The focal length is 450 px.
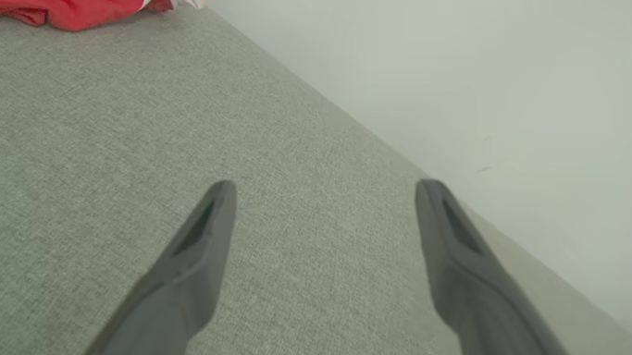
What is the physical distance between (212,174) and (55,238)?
9.2cm

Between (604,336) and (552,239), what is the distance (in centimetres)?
20.7

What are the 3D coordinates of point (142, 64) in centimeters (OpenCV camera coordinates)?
(-11.1, -7.3, 28.8)

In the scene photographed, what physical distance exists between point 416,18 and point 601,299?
53.8 centimetres

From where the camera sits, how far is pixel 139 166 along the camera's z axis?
229 mm

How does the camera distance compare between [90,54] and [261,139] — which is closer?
[90,54]

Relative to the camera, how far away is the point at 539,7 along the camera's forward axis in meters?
0.521

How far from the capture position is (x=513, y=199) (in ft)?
2.111

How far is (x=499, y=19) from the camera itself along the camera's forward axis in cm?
53.4

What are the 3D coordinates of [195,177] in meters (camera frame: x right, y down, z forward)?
(-0.066, 0.000, 0.248)

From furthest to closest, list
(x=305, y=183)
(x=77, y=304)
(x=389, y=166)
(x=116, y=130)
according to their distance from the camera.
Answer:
(x=389, y=166) > (x=305, y=183) > (x=116, y=130) > (x=77, y=304)

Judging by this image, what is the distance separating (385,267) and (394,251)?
2.3 centimetres

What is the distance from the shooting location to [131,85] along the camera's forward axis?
0.872 feet

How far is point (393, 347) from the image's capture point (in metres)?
0.252

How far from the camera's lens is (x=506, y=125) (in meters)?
0.594

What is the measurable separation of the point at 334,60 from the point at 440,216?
1.696 ft

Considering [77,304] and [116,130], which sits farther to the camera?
[116,130]

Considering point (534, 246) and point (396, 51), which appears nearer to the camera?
point (396, 51)

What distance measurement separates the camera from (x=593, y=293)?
27.55 inches

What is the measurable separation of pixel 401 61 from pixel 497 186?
0.753ft

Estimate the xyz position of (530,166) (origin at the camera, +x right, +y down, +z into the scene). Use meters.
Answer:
(0.297, -0.015, 0.616)

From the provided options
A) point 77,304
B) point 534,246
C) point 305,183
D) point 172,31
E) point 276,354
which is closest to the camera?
point 77,304

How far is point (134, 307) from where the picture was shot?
0.242 feet
